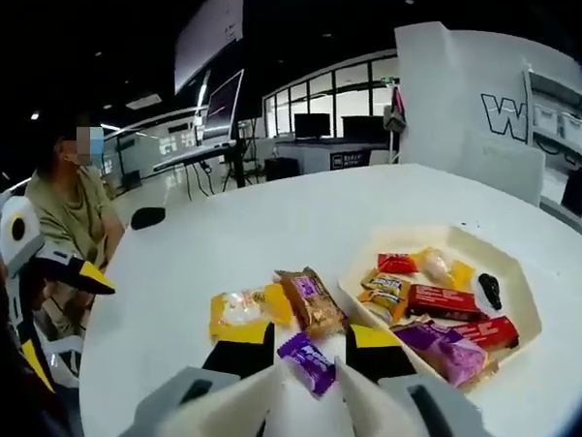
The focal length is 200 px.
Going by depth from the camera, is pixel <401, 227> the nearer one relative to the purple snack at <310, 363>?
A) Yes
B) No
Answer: B) No
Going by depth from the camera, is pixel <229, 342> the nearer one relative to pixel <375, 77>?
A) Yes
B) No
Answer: A) Yes
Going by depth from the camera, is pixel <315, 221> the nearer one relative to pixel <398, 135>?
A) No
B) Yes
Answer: B) Yes
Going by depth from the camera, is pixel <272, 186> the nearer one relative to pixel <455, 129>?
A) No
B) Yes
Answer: B) Yes
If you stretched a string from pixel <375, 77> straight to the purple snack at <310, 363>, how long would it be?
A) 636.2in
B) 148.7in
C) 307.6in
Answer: B) 148.7in
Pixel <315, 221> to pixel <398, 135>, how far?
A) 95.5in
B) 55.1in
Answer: A) 95.5in
